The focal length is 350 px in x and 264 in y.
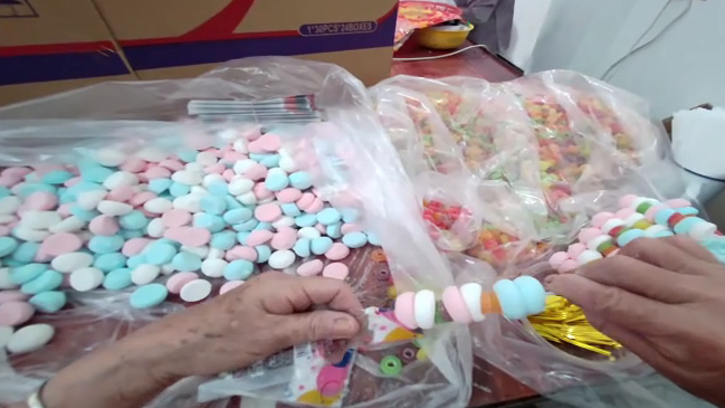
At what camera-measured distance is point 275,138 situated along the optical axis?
42.6 cm

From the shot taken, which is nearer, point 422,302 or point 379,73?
point 422,302

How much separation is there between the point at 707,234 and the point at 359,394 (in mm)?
361

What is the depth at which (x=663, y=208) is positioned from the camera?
0.326m

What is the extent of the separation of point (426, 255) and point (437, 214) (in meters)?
0.075

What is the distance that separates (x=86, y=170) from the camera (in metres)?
0.409

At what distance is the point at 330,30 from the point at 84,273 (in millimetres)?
511

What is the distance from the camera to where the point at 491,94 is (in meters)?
0.512

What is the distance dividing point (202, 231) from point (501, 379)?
32.2 centimetres

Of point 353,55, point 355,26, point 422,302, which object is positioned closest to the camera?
point 422,302

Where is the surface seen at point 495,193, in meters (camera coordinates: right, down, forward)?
(0.159, -0.016, 0.397)

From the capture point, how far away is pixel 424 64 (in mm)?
929

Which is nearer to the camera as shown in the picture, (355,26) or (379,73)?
(355,26)

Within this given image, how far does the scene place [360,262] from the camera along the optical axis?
396 millimetres

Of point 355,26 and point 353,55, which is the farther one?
point 353,55

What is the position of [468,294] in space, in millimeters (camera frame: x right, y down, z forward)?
(66, 72, 213)

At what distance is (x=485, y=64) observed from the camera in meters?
0.938

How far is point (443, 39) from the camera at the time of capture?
940 millimetres

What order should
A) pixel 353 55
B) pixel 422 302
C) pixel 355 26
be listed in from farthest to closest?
pixel 353 55, pixel 355 26, pixel 422 302

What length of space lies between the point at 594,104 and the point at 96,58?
699 millimetres

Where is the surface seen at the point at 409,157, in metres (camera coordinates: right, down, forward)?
(0.063, -0.081, 0.445)

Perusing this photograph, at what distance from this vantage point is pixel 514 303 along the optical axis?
0.199 m

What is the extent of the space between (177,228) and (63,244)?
3.57 inches
